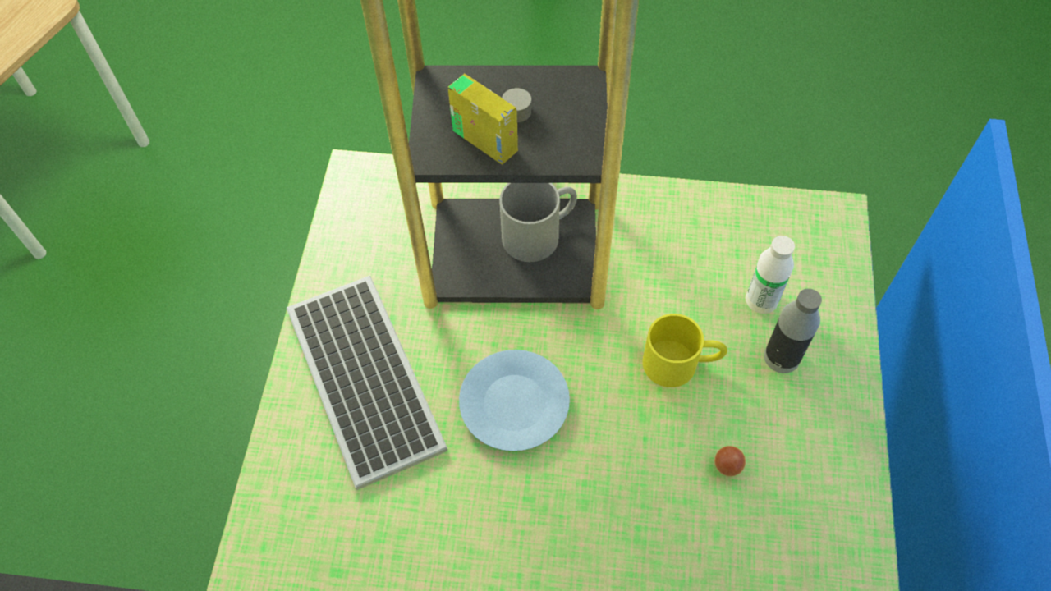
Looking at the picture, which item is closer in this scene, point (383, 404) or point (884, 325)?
point (383, 404)

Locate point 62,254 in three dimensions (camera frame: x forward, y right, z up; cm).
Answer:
(223.7, -109.0, 9.6)

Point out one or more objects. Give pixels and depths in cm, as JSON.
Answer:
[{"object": "cap", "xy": [520, 102], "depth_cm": 116.6}, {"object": "keyboard", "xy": [365, 382], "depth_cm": 131.5}]

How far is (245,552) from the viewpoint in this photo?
3.969 ft

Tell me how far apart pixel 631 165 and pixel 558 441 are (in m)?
1.209

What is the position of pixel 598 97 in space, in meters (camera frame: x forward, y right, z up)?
(1.198, 0.092, 0.250)

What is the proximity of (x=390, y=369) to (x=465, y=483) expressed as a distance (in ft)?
0.642

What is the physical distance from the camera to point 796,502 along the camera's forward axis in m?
1.233

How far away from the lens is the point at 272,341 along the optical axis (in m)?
2.111

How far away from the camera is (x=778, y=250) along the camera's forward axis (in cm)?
126.4

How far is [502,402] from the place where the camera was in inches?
51.48

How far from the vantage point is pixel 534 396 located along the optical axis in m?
1.312

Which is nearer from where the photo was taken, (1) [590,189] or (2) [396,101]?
(2) [396,101]

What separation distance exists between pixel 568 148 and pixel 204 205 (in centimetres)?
142.1

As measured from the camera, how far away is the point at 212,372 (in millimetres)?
2073

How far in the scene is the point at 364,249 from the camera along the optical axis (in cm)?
144.7

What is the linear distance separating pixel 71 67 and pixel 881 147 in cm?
212.8

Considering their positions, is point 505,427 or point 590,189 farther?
point 590,189
